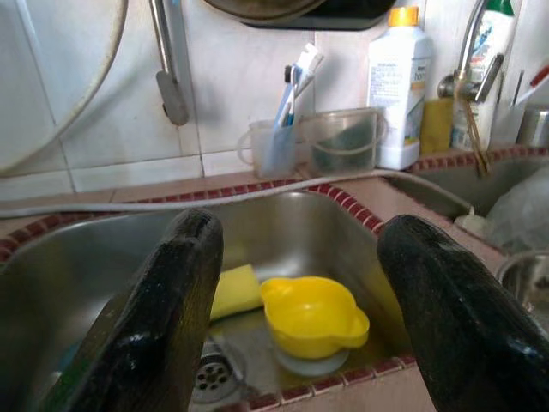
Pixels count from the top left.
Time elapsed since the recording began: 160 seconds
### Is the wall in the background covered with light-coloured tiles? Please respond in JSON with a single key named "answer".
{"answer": "yes"}

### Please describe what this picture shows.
The picture shows two dark gripper fingers in front of a metal sink holding a yellow bowl-like container and a yellow sponge-like block, with cups, bottles and a tiled wall behind.

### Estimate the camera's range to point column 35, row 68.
17.2 inches

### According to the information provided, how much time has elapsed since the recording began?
The elapsed time is 160 seconds.

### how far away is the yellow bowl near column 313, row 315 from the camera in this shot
16.8 inches

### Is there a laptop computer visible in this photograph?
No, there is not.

